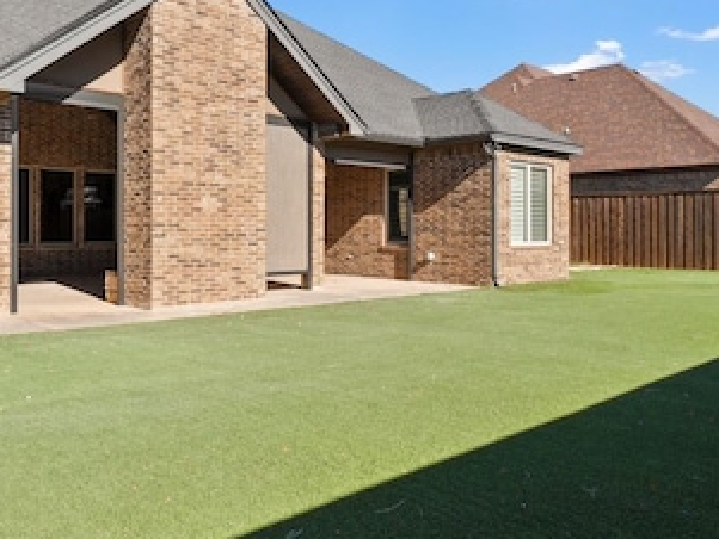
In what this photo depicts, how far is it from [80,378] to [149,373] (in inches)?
22.9

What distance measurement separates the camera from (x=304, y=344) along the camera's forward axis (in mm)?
8112

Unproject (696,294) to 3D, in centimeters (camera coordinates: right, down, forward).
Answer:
(597, 43, 1405)

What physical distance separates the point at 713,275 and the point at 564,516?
17.0 meters

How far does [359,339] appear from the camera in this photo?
850cm

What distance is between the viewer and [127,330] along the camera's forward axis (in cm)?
896

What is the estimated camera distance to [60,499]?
3521 millimetres

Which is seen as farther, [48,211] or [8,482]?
[48,211]

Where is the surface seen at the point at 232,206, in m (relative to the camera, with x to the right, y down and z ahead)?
(-2.04, -1.01, 11.85)

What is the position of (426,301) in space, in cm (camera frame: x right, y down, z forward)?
(105, 51, 1234)

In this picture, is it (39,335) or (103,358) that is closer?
(103,358)

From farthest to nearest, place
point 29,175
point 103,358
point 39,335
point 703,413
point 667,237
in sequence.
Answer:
point 667,237 → point 29,175 → point 39,335 → point 103,358 → point 703,413

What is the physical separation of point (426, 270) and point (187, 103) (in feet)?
22.7

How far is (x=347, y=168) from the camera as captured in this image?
17.5m

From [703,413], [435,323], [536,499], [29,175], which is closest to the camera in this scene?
[536,499]

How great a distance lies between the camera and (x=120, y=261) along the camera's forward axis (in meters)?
11.1

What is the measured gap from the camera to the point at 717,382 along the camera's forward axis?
21.1 feet

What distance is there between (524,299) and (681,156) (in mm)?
13792

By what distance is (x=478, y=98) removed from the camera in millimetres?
16235

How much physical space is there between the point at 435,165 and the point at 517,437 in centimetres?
1185

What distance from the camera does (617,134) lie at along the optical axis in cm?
2571

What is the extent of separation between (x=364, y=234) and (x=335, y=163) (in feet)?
6.07

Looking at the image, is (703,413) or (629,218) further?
(629,218)
